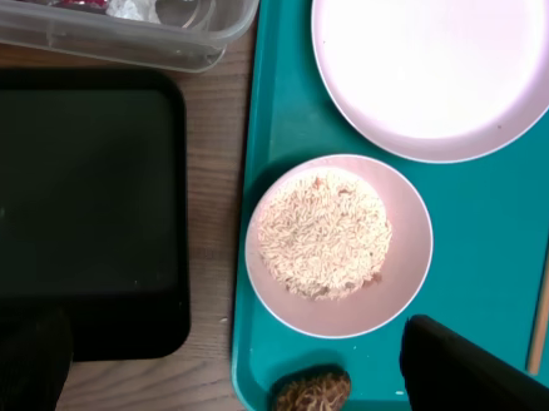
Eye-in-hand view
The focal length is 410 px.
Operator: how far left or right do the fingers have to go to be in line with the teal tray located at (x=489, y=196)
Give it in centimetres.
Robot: 19.1 cm right
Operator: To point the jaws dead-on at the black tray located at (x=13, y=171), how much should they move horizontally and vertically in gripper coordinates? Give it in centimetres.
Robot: 15.4 cm left and 4.0 cm down
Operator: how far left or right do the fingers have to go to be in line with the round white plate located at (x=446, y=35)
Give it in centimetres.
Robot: 14.7 cm right
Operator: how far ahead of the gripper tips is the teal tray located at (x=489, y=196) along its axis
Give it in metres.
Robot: ~0.203 m
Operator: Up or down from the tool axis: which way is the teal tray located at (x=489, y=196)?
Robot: down
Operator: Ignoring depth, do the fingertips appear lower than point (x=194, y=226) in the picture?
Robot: yes
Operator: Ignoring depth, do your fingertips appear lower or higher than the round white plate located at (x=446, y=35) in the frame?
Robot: lower
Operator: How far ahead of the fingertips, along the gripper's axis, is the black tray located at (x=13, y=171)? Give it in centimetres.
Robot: ~18.3 cm
